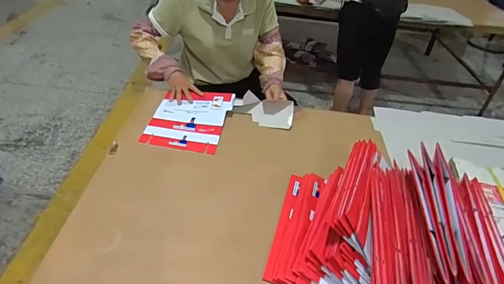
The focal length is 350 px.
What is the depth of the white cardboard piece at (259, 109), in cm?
121.2
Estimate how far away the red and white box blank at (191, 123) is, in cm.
114.8
